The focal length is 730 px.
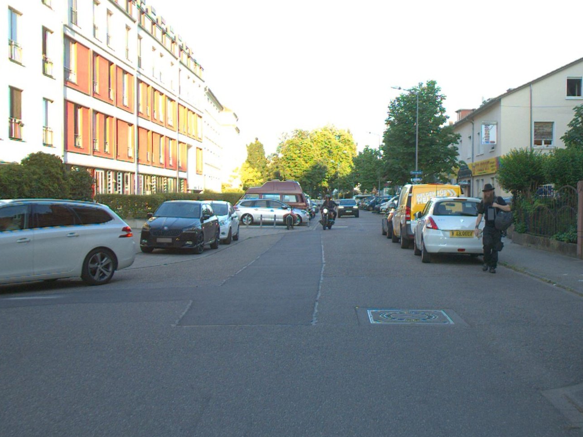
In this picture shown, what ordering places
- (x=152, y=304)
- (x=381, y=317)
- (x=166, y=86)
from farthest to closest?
(x=166, y=86), (x=152, y=304), (x=381, y=317)

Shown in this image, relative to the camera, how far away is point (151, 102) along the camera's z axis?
61.1 metres

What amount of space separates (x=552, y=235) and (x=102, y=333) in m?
14.3

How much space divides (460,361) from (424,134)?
4497cm

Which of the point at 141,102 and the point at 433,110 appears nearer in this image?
the point at 433,110

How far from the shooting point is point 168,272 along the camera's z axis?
14972 millimetres

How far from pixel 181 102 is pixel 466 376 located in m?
68.9

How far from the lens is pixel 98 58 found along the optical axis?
48.1m

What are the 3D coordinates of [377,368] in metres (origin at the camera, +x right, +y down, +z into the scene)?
(0.75, 1.24, 6.32)

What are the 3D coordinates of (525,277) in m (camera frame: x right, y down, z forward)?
(4.31, 1.04, 13.19)

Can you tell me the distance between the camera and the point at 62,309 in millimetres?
9879

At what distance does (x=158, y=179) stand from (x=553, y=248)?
49.1 meters

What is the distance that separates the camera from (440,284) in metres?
12.0

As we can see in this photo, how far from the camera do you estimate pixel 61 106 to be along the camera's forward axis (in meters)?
41.3

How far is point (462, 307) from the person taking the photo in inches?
375

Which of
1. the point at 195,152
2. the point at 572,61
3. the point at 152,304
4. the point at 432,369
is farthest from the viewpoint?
the point at 195,152

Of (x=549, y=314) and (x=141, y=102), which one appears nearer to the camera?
(x=549, y=314)

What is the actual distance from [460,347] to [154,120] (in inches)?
2251

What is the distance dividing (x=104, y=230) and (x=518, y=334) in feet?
26.0

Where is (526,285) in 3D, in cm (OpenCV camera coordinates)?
(391, 108, 1188)

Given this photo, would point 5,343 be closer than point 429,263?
Yes

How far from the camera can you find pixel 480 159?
5509cm

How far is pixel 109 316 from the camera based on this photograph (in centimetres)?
908
